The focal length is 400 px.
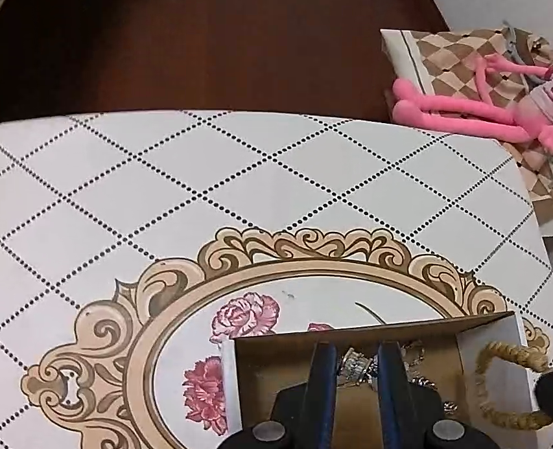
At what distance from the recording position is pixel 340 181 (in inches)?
12.53

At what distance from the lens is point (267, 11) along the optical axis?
1.084m

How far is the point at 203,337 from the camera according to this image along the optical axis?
0.252 metres

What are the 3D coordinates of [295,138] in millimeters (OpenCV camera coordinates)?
(15, -72, 328)

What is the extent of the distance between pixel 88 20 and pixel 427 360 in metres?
1.194

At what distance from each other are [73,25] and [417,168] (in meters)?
1.088

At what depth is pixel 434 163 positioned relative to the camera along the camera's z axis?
0.344 m

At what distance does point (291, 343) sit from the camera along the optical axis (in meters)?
0.204

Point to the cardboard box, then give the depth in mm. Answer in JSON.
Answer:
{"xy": [286, 361], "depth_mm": 248}

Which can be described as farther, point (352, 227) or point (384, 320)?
point (352, 227)

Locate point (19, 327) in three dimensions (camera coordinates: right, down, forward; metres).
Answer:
(-0.184, 0.066, 0.230)

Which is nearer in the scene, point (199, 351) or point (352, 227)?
point (199, 351)

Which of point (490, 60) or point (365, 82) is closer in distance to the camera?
point (490, 60)

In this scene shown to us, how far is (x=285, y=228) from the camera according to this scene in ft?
0.962

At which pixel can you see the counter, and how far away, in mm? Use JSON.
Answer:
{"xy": [105, 199], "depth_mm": 280}

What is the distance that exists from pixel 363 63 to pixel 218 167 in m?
0.911

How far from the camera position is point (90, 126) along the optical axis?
0.992 ft

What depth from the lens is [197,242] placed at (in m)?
0.278

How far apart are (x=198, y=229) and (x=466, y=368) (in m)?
0.223
